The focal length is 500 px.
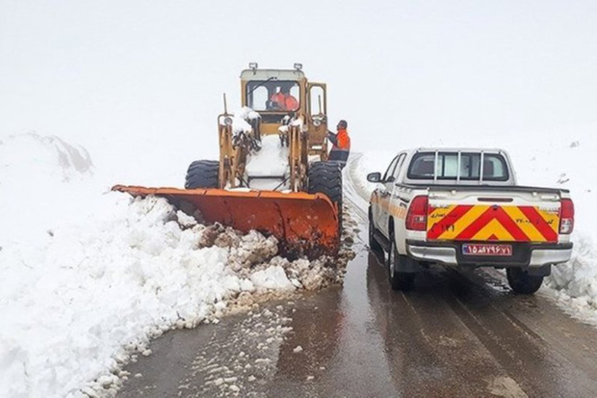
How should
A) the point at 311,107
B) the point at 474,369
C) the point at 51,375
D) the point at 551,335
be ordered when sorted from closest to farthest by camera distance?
1. the point at 51,375
2. the point at 474,369
3. the point at 551,335
4. the point at 311,107

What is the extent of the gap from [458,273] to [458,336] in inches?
106

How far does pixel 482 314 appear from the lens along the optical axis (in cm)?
549

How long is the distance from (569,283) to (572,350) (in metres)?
1.92

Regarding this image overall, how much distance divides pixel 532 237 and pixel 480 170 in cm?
190

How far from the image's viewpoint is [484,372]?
4074mm

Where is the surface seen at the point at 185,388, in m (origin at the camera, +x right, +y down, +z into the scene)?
(-0.84, 1.41, 3.75)

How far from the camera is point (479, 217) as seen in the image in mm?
5395

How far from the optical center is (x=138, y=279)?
208 inches

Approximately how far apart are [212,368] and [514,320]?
3.21 meters

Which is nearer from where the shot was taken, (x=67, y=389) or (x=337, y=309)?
(x=67, y=389)

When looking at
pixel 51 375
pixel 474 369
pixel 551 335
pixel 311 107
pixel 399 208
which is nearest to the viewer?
pixel 51 375

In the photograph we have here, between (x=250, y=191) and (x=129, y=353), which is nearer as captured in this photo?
(x=129, y=353)

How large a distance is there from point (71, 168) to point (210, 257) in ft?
75.3

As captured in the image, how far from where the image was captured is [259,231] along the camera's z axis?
716 cm

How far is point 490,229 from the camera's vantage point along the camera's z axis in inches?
213

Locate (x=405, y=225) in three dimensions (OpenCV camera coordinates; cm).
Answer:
(119, 30, 559)

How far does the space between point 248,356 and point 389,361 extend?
120 centimetres

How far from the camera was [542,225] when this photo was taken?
5.42m

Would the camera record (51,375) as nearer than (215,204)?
Yes

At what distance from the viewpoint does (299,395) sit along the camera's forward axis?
3688mm

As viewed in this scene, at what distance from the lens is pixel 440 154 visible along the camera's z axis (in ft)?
23.4

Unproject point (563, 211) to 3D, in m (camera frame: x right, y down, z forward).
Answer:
(2.86, 0.13, 5.43)
